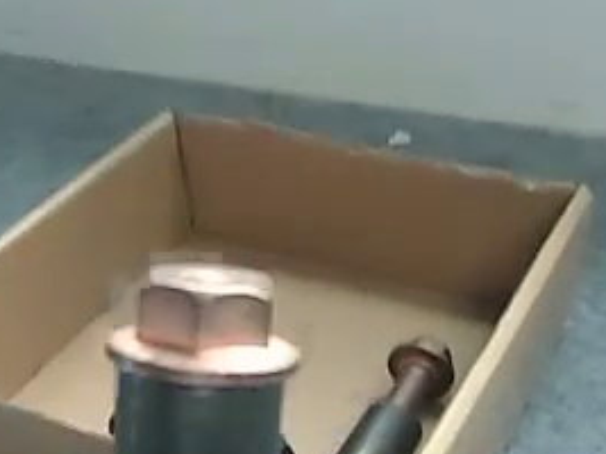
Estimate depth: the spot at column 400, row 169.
The depth is 0.340 metres.
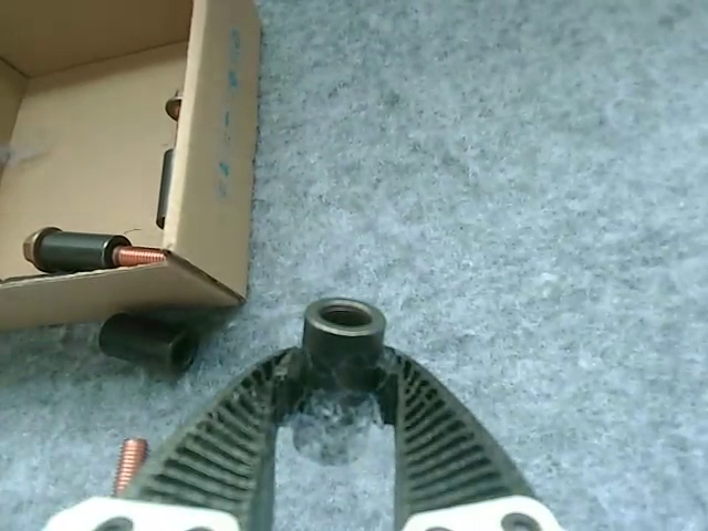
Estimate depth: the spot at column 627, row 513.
The depth is 0.148 metres.
